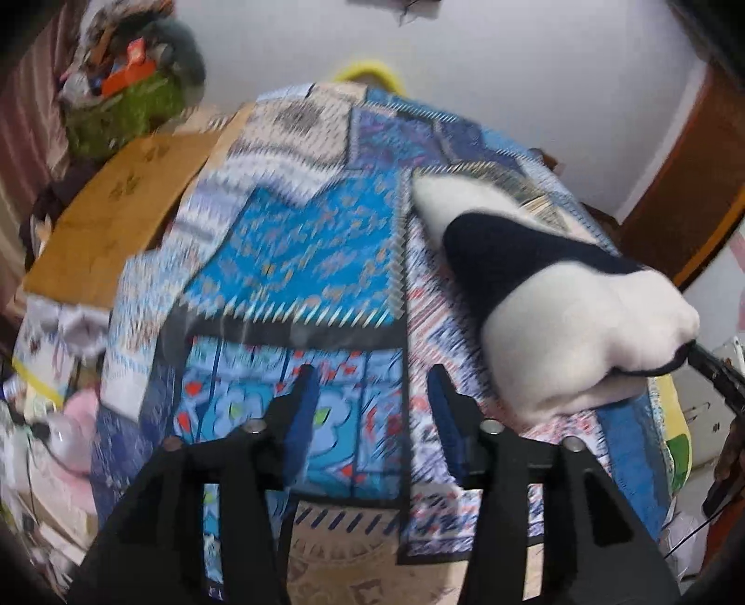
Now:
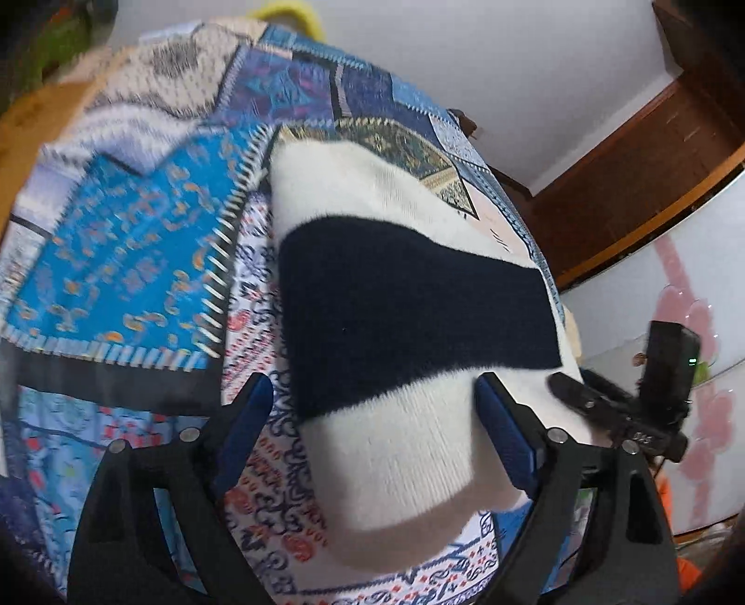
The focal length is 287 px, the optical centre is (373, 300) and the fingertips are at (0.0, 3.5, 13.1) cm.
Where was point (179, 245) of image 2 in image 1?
[362, 245]
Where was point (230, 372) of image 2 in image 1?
[413, 323]
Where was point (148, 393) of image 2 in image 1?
[342, 339]
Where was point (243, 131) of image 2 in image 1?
[383, 174]
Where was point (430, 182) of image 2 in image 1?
[530, 206]
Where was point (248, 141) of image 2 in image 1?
[396, 178]
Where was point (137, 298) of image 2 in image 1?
[333, 277]
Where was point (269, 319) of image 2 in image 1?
[439, 290]
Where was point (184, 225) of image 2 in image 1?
[362, 233]
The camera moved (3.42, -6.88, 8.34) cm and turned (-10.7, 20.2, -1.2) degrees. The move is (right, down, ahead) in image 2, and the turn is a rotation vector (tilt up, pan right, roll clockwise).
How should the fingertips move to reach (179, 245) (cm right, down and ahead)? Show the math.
In image 1: (362, 245)
Lens distortion: too large to triangulate
Depth ≈ 16.9 cm
Right of the camera ≈ -14.0 cm
Down from the camera ≈ -3.9 cm
Offset = (right, down, depth) - fingertips = (-14.0, -3.9, 16.9) - (0.0, 3.5, 13.1) = (-14.0, -7.4, 3.8) cm
Between the fingers? no
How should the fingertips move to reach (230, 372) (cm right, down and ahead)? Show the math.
In image 1: (413, 323)
Lens distortion: large, but it has little effect on this depth
With the camera's turn undone = (413, 323) rotated by (10.7, -20.2, 1.2) degrees = (310, 268)
Shift in y = 268 - 372 = -104 px
Pixels from centre = 268 - 300 = -32 px
Depth = (focal length * move down - pixels from centre * move ahead) / shift = (287 * (-6.88) - (-32) * 8.34) / (-104) = (-1974.56 - (-266.88)) / (-104) = -1707.68 / (-104) = 16.4 cm
Right of the camera ≈ -9.2 cm
Down from the camera ≈ 4.6 cm
Offset = (right, down, depth) - fingertips = (-9.2, 4.6, 16.4) - (0.0, 3.5, 13.1) = (-9.2, 1.1, 3.3) cm
Between the fingers? no
